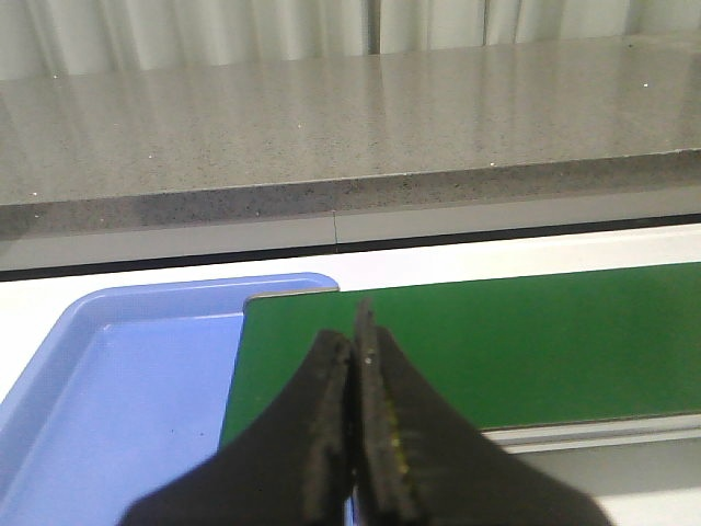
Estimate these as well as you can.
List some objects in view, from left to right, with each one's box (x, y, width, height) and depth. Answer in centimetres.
- blue tray: [0, 274, 337, 252], 45.1 cm
- green board: [221, 263, 480, 181], 37.0 cm

